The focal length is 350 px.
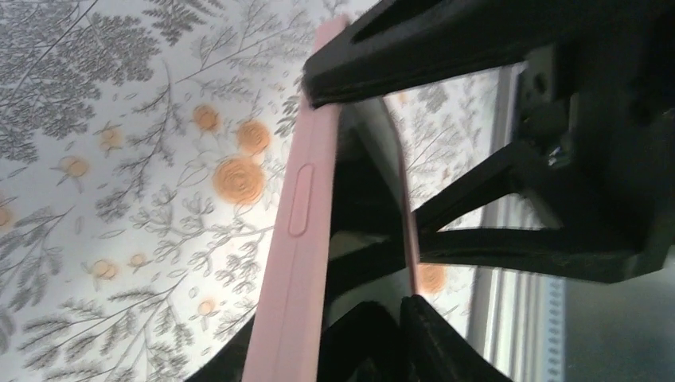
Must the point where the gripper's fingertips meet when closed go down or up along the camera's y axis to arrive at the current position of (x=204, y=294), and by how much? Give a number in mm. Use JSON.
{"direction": "down", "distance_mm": 38}

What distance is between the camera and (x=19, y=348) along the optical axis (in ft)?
0.614

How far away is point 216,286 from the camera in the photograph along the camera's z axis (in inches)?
9.58

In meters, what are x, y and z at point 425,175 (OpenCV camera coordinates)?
(0.093, -0.016, 0.371)

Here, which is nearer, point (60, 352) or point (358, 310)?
point (358, 310)

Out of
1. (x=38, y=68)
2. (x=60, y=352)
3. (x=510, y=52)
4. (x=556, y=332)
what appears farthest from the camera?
(x=556, y=332)

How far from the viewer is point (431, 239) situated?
0.136 m

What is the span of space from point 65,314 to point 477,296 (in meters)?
0.350

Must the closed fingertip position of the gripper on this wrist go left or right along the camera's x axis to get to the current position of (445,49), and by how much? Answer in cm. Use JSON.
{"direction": "right", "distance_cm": 2.0}

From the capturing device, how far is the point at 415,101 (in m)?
0.392

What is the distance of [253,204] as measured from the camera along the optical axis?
0.271 meters

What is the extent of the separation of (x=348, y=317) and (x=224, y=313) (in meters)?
0.192

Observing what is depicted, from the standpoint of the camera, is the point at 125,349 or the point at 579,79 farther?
the point at 125,349

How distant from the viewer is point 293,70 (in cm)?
32.1

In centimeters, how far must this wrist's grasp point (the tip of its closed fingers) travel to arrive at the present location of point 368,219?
2.7

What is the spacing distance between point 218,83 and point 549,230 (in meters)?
0.258

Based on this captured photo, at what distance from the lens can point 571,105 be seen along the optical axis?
0.396 feet

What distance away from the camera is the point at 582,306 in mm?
444

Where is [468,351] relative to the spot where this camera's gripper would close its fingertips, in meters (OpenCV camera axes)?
(0.021, -0.006, -0.034)

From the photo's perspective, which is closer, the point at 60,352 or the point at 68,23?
the point at 60,352

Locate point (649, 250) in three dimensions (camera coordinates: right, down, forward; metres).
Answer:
(0.096, 0.019, 0.105)

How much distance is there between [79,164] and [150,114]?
0.056 meters

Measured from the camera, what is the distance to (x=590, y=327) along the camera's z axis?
44.1 centimetres

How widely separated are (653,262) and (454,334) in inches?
3.49

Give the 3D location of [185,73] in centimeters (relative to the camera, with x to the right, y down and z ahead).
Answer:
(-12.1, -9.2, 27.0)

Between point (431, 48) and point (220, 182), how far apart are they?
22.2 cm

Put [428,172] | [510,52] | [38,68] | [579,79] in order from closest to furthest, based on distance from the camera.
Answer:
[510,52] → [579,79] → [38,68] → [428,172]
